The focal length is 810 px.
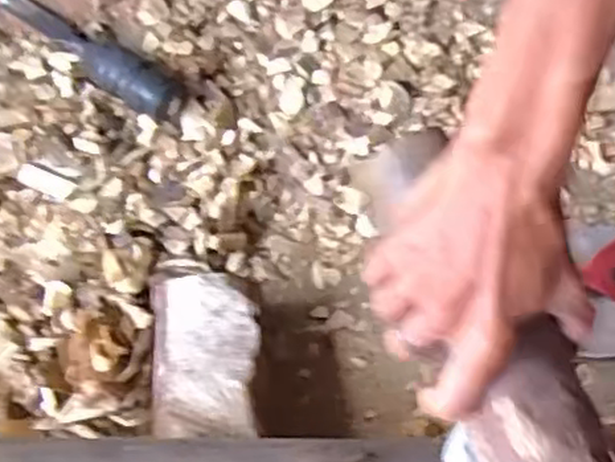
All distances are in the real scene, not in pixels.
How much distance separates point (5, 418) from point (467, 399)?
1.011ft

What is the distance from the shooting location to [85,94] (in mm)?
625

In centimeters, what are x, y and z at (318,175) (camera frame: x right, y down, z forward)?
(0.8, -4.0, 58.9)

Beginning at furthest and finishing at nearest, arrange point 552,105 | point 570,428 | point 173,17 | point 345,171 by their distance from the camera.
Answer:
point 173,17 → point 345,171 → point 570,428 → point 552,105

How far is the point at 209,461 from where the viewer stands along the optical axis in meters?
0.42

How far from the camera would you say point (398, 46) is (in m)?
0.63

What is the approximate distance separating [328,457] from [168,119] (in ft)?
0.96

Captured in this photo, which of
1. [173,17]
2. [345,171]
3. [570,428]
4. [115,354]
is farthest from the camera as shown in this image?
[173,17]

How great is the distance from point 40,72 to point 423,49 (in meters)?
0.29

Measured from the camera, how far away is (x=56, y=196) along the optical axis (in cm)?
58.8

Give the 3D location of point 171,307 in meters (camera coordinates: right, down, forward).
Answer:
(-0.083, 0.047, 0.498)

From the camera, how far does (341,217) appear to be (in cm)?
57.9

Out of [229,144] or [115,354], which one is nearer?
[115,354]

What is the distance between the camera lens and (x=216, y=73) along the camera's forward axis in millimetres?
630

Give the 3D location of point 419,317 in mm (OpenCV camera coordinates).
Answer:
(54, 41, 386)

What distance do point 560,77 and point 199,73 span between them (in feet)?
1.17

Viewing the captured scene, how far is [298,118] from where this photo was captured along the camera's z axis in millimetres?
616

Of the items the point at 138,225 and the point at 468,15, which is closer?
the point at 138,225

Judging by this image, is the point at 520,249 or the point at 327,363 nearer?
the point at 520,249

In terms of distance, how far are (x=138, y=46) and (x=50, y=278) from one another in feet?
0.70

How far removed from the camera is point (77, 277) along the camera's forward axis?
0.54 m

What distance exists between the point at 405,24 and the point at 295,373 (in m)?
0.28

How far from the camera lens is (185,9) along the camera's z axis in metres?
0.65
